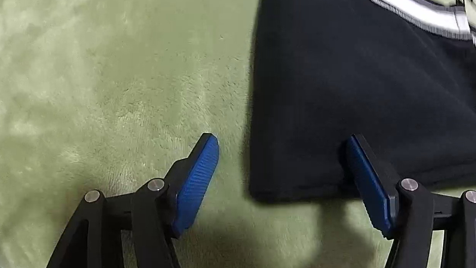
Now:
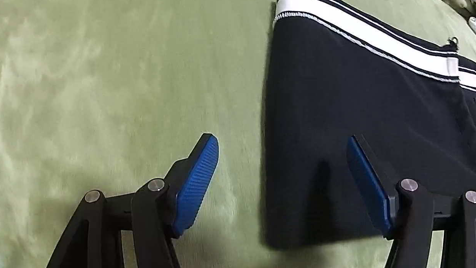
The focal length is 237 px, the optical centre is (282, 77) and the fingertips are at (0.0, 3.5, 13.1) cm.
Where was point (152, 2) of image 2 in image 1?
out of view
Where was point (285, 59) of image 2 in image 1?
out of view
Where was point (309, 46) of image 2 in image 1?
out of view
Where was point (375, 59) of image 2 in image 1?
[377, 10]
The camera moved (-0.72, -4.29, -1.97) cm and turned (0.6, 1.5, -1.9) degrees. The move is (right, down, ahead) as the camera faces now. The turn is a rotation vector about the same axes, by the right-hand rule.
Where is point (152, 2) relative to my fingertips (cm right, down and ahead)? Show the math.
Same point in image 1: out of view, so can't triangulate
Estimated depth ≈ 20.3 cm
Right of the camera ≈ -13.1 cm
Down from the camera ≈ -7.5 cm
Offset = (right, down, depth) − fingertips = (-13.1, -7.5, 20.3) − (0.0, 3.5, 13.1) = (-13.1, -11.0, 7.2) cm
Would the fingertips close on that exact spot? no
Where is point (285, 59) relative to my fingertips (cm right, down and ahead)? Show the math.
Same point in image 1: out of view, so can't triangulate
Estimated depth ≈ 19.4 cm
Right of the camera = (x − centre x) × depth / focal length = (285 − 282) × 19.4 / 237 = 0.2 cm
Down from the camera = (y − centre y) × depth / focal length = (59 − 77) × 19.4 / 237 = -1.5 cm
Offset = (right, down, depth) − fingertips = (0.2, -1.5, 19.4) − (0.0, 3.5, 13.1) = (0.2, -5.0, 6.3) cm
Would the fingertips close on that exact spot? no
